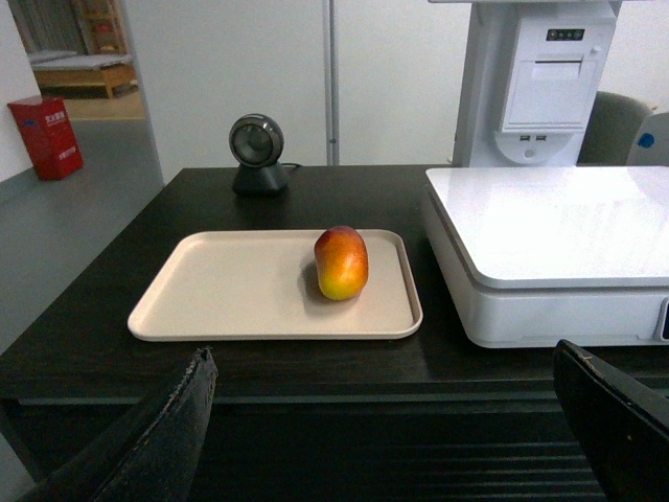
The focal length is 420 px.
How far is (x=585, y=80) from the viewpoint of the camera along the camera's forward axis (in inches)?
22.32

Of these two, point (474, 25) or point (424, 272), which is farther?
point (474, 25)

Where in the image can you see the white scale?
(554,226)

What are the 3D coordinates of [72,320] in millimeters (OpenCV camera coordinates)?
(-291, 65, 451)

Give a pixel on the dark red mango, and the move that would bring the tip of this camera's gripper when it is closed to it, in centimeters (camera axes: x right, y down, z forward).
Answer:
(342, 261), offset (-1.0, -2.1, 34.6)

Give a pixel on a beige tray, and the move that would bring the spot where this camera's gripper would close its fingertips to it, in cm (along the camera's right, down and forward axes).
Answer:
(230, 289), offset (-14.0, 1.1, 38.9)

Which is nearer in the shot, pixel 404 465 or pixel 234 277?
pixel 404 465

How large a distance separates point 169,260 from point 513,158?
1.693ft

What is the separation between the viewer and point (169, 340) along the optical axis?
0.416 metres

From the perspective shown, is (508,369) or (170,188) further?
(170,188)

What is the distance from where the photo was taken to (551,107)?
0.584 meters

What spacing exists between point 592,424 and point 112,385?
39.8 cm

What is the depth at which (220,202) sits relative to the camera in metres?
0.708

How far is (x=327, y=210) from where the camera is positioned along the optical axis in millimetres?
679

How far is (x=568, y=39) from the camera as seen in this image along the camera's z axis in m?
0.542

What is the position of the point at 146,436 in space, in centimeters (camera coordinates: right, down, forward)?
(-3.4, 3.1, 7.3)

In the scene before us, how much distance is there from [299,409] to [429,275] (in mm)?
226

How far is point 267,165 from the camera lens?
0.723 meters

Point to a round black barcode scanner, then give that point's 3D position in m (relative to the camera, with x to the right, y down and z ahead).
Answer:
(259, 155), at (-0.142, -0.177, 0.714)

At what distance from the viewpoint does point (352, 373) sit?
0.382 metres

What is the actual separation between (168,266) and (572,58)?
1.921 ft
